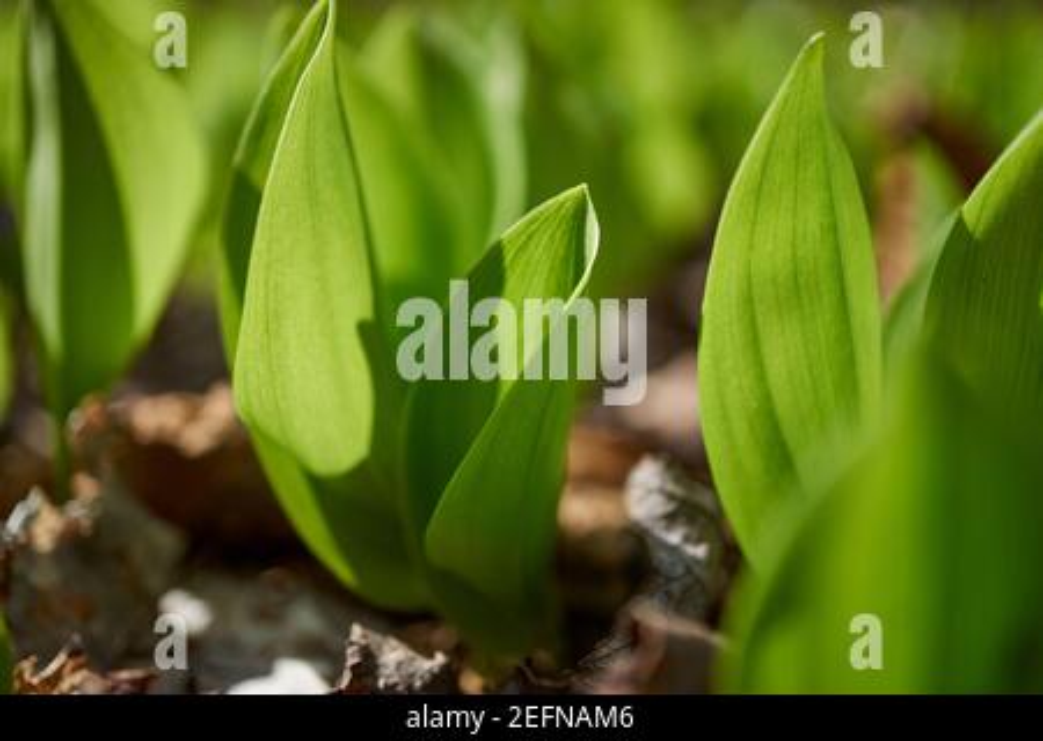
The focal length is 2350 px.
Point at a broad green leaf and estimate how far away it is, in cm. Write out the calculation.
Pixel: (789, 311)
Edges: (761, 561), (817, 38)
Size in pixels = √((817 - 761)² + (561 - 38)²) = 526 px
Real size ≈ 9.0 cm
Distance from the camera = focal length × real size / size in pixels = 2350 × 9.0 / 526 = 40.2 cm
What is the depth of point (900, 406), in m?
0.325
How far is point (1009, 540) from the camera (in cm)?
33.7
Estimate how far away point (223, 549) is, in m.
0.542
